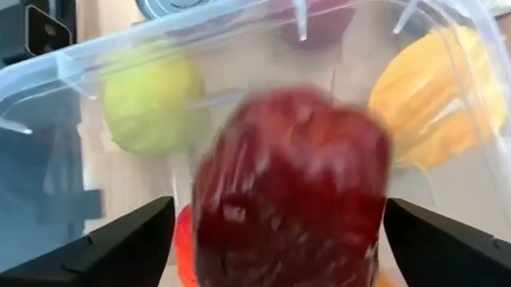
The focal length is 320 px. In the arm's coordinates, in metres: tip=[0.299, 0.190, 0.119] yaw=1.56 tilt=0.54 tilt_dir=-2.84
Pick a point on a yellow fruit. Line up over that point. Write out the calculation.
Yellow fruit: pixel (438, 103)
Where the gripper would land: (281, 210)
Error right in the image ≈ 0.086 m
Error up in the image ≈ 0.062 m
Image right, in the arm's axes = (cos(yaw), sin(yaw)) = (cos(1.56), sin(1.56)) = (0.011, 1.000)
Image up, in the arm's axes = (-sin(yaw), cos(yaw)) = (-1.000, 0.011)
Move = error right * image right + error up * image up = 0.086 * (0.011, 1.000) + 0.062 * (-1.000, 0.011) = (-0.061, 0.087) m
Target = tip + move = (0.299, 0.190) + (-0.061, 0.087) = (0.238, 0.277) m
Distance to move = sqrt((-0.061)^2 + 0.087^2) = 0.106 m
Already lined up (within 0.02 m)? 0.106 >= 0.02, so no
